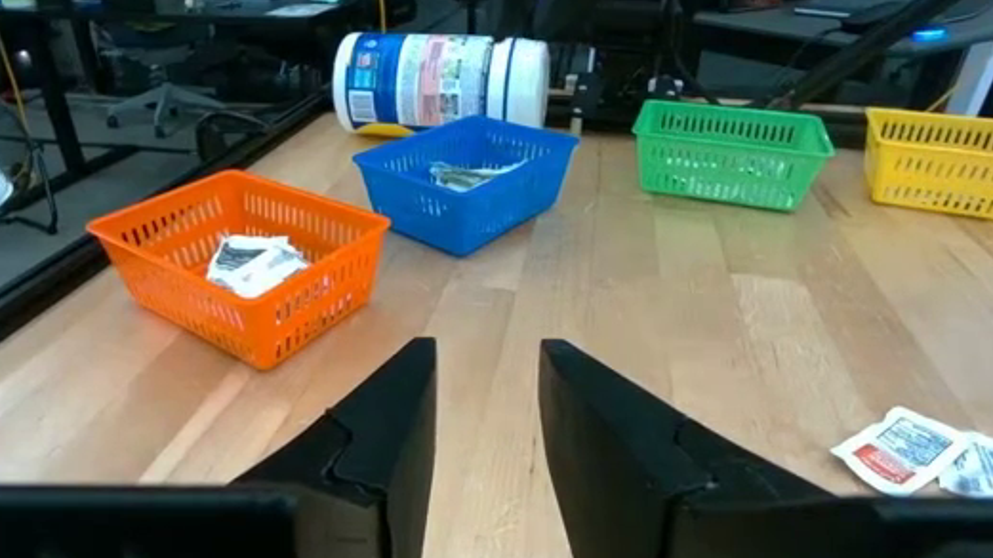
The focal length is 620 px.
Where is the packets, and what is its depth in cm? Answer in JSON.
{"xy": [925, 452], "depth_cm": 28.1}
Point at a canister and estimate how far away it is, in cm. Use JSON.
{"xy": [439, 80], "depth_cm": 61.0}
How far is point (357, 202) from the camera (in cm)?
54.0
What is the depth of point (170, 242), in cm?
40.7
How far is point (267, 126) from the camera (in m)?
0.657
